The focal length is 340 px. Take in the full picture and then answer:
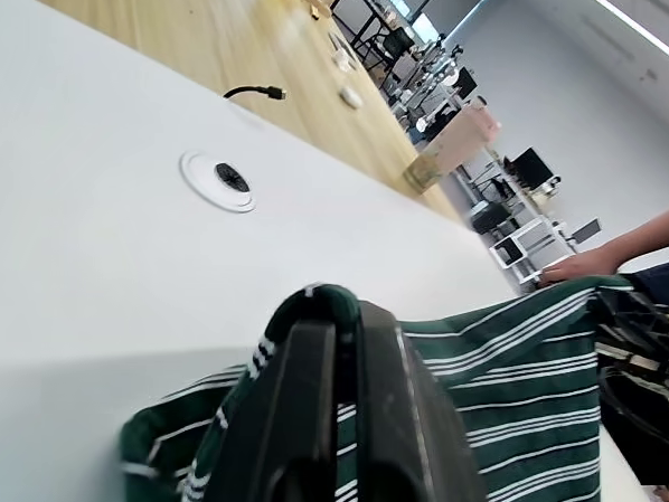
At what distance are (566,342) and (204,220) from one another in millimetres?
235

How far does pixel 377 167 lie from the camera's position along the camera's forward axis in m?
0.567

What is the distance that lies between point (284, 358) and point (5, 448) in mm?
113

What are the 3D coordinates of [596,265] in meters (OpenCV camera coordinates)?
(0.497, 0.028, 0.641)

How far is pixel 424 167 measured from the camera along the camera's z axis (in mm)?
654

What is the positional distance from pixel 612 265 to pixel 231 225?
0.717 meters

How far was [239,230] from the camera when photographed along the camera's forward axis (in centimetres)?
24.5

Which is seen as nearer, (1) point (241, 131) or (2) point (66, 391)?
(2) point (66, 391)

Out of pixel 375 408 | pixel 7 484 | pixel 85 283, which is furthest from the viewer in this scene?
pixel 85 283

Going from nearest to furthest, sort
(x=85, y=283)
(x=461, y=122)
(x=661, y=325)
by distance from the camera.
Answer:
1. (x=85, y=283)
2. (x=661, y=325)
3. (x=461, y=122)

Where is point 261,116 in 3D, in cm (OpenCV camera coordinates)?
(-7.9, -14.3, 37.6)

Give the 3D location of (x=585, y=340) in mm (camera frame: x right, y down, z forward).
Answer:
(152, 54, 201)

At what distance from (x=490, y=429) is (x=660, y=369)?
0.143 meters

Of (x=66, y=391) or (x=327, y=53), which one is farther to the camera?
(x=327, y=53)

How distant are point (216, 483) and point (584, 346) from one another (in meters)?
0.227

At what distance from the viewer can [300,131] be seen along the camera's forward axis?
428mm

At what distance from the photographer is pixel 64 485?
4.27 inches

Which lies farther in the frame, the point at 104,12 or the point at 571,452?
the point at 104,12

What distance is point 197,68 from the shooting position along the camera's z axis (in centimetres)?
34.3

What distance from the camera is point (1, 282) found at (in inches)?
5.21

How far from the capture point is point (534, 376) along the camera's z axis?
181 mm

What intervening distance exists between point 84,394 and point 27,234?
76 mm

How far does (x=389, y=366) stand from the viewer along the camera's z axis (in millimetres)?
65
